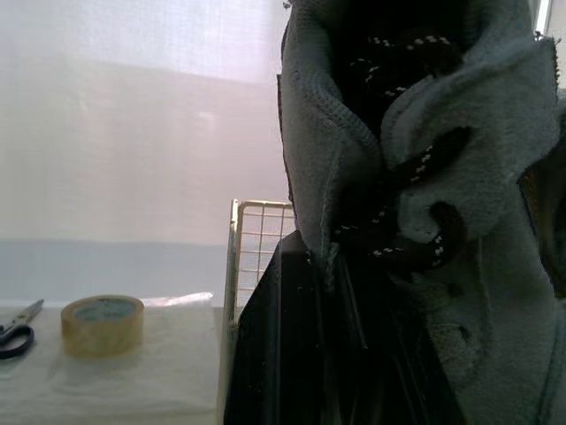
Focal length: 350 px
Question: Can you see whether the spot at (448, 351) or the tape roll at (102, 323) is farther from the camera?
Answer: The tape roll at (102, 323) is further away.

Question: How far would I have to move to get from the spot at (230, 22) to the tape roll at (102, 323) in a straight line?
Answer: Estimated: 0.511 m.

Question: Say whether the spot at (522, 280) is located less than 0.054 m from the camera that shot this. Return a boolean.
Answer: false

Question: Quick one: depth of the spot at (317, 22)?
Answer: Depth: 0.074 m.

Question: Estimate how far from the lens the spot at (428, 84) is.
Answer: Close to 0.062 m.

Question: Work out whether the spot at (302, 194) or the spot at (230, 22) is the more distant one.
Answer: That's the spot at (230, 22).

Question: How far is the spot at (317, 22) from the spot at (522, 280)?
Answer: It's about 0.073 m.

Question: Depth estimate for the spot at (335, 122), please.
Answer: Estimated at 0.064 m.

